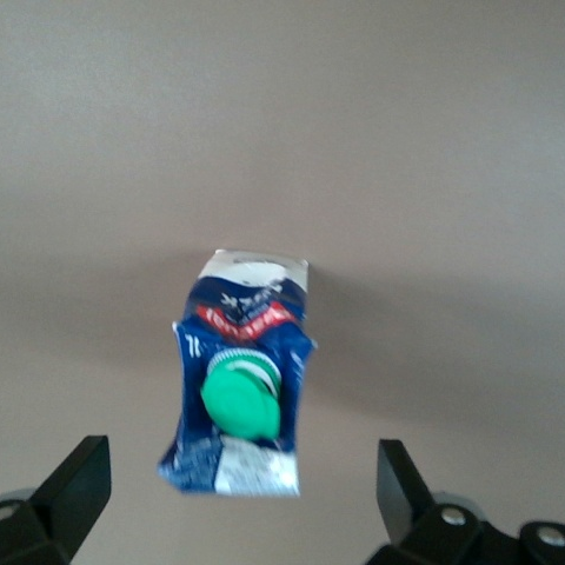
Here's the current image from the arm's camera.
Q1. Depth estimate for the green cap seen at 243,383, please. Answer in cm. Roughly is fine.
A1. 18 cm

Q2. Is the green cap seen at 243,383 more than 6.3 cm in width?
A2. No

